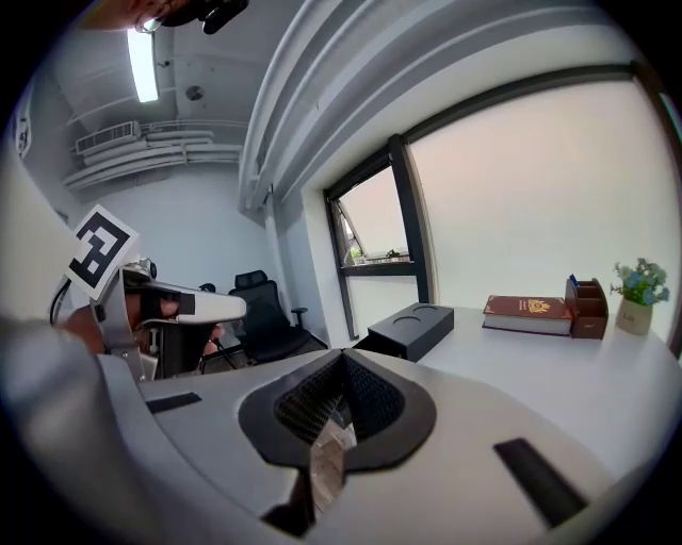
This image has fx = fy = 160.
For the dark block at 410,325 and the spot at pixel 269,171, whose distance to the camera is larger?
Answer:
The spot at pixel 269,171
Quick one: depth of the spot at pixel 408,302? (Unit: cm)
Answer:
115.6 centimetres
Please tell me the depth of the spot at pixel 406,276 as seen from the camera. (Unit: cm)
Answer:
112.2 centimetres
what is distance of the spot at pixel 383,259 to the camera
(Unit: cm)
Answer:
155.6 centimetres
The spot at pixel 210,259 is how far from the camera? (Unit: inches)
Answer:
68.7 inches
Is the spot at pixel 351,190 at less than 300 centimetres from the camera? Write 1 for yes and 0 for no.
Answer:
1
